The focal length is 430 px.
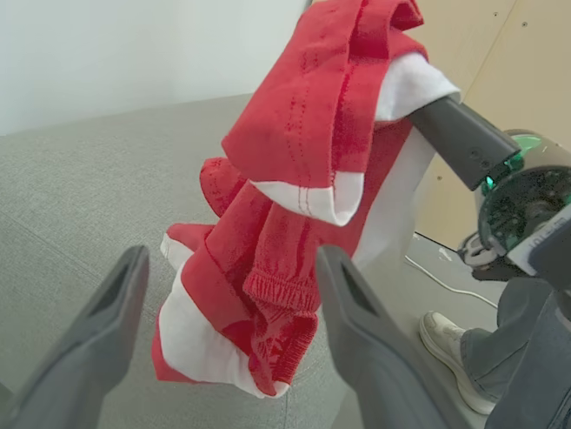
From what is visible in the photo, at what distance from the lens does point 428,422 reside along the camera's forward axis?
69 millimetres

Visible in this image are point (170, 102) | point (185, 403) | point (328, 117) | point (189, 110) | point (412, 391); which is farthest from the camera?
point (170, 102)

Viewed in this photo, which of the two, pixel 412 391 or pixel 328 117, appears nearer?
pixel 412 391

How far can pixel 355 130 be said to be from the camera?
17.6 centimetres

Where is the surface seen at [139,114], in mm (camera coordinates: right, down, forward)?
(-255, -177, 728)

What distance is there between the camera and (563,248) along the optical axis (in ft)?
0.575

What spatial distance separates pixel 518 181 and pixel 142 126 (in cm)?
58.9

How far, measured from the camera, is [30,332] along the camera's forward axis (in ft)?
1.357

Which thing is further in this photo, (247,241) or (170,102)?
(170,102)

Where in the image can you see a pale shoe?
(447, 338)

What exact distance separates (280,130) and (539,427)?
0.496m

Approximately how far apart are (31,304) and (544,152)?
450 mm

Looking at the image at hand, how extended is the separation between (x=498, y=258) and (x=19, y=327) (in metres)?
0.454

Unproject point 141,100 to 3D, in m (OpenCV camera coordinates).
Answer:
(-0.334, -0.266, 0.965)

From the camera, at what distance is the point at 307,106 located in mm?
178

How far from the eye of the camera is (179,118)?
742 millimetres

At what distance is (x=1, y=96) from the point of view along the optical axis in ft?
2.105

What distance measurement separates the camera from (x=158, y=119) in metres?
0.714
